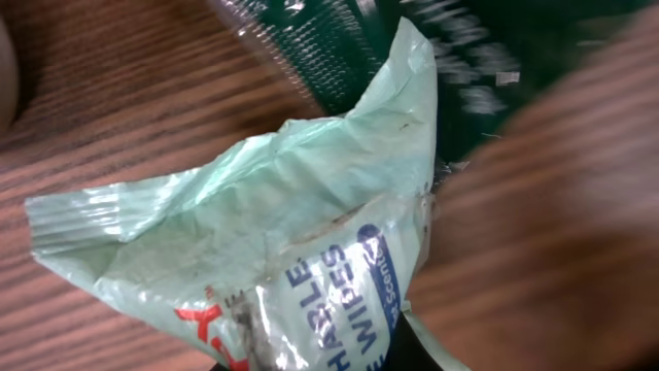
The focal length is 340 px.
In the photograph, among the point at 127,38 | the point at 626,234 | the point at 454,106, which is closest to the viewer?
the point at 127,38

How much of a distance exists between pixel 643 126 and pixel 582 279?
0.282 feet

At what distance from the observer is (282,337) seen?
0.064 meters

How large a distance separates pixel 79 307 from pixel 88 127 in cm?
7.8

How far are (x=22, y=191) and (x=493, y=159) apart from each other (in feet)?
0.611

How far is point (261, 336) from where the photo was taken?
0.064 meters

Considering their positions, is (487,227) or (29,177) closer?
(29,177)

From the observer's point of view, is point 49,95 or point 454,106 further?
point 454,106

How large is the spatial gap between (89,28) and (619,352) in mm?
297

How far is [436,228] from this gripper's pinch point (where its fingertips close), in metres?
0.081

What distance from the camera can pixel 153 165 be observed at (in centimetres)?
12.3

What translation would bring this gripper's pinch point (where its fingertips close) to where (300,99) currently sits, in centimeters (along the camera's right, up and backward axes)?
(-1.0, 6.6, -2.9)

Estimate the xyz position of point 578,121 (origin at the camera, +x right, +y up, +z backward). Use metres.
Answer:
(0.113, 0.030, -0.151)

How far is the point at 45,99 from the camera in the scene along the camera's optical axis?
0.356 ft

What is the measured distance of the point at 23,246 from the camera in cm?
12.5

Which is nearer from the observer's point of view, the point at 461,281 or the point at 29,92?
the point at 29,92

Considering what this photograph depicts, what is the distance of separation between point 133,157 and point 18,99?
0.037 m

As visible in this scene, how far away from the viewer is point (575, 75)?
5.58 inches

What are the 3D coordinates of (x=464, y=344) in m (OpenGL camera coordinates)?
(0.075, -0.088, -0.185)

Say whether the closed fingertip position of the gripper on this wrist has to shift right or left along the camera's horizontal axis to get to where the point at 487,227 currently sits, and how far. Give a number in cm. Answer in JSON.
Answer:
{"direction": "right", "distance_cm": 7.8}

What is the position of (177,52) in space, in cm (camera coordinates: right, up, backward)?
(-5.1, 4.5, -11.1)

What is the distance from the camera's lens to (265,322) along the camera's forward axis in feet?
0.214

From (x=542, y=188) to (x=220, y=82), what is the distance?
0.501 ft

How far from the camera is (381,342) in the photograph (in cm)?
6.5

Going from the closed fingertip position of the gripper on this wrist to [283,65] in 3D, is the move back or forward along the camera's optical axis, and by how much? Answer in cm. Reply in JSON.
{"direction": "forward", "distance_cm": 2.3}

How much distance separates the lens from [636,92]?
15.1 cm

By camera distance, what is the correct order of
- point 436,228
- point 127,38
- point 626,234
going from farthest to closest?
1. point 626,234
2. point 436,228
3. point 127,38
